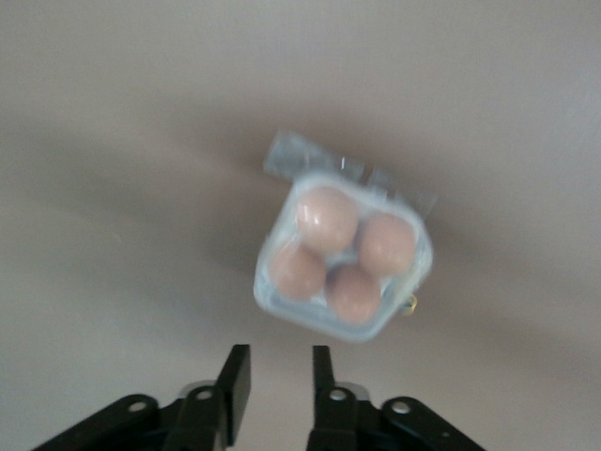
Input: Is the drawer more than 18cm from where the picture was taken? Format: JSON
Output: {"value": null}
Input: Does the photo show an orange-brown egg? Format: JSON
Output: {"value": true}
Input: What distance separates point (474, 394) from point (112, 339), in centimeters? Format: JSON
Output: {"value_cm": 37.5}
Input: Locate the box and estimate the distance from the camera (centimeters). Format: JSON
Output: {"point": [266, 288], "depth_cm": 28.0}
